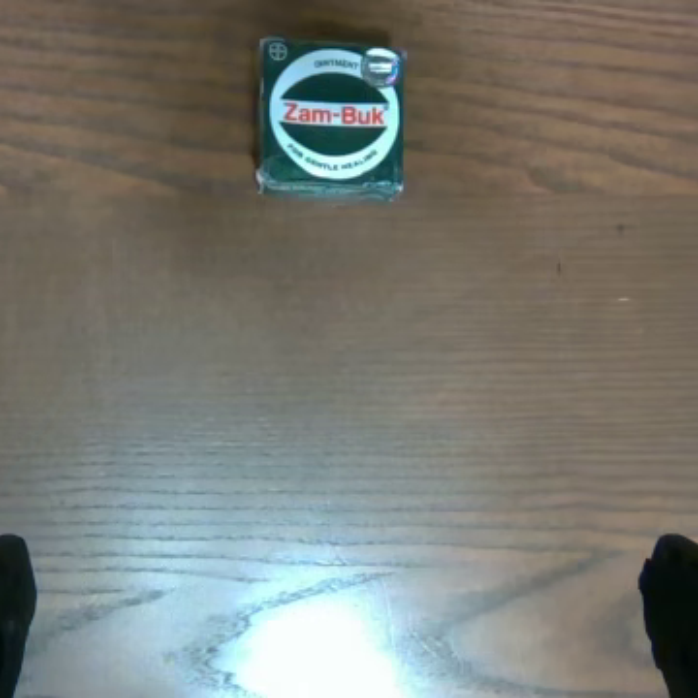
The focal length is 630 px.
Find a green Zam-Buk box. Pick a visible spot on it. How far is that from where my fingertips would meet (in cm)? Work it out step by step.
Where the fingertips would meet: pixel (329, 573), depth ≈ 9.5 cm
Green Zam-Buk box: pixel (332, 84), depth ≈ 27.0 cm
Ahead = object depth - fingertip depth = 27.0 - 9.5 = 17.5 cm
Right of the fingertips ≈ 0.0 cm
Down from the fingertips ≈ -14.8 cm
Distance = √(ahead² + right² + down²) = √(17.5² + 0.0² + (-14.8)²) = 22.9 cm
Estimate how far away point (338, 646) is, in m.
0.302
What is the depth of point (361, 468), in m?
0.300
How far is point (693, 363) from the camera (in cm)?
32.0
